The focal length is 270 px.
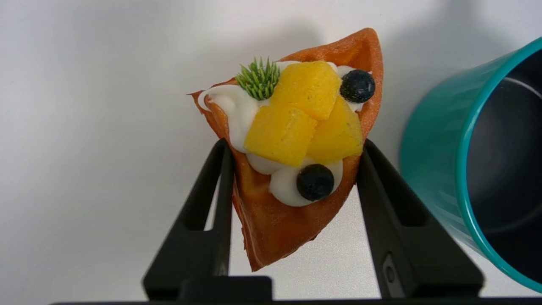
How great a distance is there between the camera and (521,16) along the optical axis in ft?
0.561

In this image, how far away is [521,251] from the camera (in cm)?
15.0

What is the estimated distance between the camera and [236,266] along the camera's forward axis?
180 mm

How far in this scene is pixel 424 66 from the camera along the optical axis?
173 mm

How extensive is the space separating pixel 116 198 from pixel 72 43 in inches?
4.05

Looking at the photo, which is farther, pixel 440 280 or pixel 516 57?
pixel 516 57

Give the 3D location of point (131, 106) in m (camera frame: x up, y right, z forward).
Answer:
(0.032, -0.092, 0.174)

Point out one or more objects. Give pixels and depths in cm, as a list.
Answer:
- triangle bread (292, 127): 9.8 cm

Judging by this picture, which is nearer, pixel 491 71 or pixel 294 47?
pixel 491 71

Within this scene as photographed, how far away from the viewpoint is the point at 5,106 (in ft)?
0.571

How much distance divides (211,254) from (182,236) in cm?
1.2

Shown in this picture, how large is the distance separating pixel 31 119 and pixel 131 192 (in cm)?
7.9

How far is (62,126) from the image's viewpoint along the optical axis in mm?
175

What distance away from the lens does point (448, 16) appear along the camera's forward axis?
6.73 inches

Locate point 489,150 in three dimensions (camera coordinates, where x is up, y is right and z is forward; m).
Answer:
(0.004, 0.136, 0.171)

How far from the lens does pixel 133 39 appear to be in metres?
0.172

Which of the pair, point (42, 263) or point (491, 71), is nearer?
point (491, 71)

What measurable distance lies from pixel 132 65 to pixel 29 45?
0.066 m
